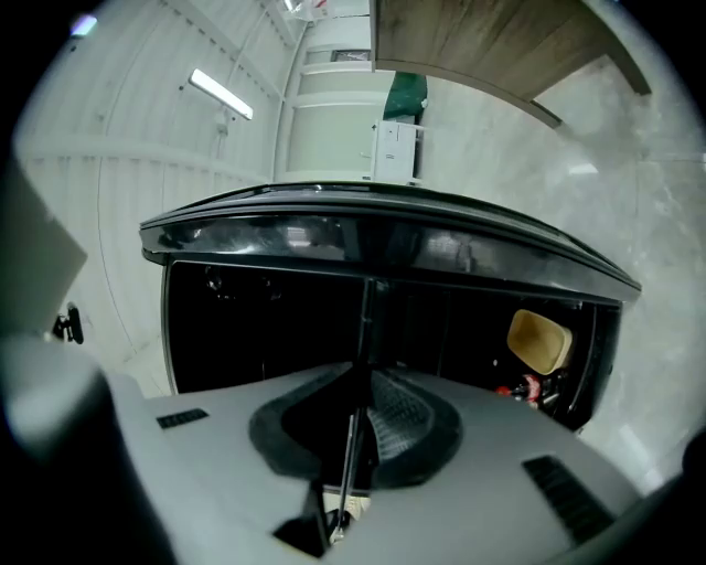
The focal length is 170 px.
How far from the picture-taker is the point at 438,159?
5.138ft

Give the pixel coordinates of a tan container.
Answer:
[537,340]

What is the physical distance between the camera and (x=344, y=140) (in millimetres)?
2492

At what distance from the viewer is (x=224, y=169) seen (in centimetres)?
159.7

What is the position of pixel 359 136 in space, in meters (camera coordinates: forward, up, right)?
(2.443, 2.626, -0.005)

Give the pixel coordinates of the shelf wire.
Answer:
[351,448]

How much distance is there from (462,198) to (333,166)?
3.037m

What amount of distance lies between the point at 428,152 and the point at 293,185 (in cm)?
243.0

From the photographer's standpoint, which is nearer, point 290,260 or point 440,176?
point 290,260

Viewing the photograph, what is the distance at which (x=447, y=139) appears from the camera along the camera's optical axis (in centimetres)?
130.8

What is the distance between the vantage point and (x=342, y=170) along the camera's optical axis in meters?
2.651

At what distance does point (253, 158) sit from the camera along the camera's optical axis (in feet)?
7.217

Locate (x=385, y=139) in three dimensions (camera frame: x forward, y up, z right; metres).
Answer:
(2.053, 2.150, 0.395)

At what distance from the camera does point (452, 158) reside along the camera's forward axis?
123.7 cm

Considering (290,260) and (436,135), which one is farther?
(436,135)

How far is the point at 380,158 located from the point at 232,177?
2264mm

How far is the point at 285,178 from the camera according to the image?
274.3 cm

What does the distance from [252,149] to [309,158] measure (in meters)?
1.041
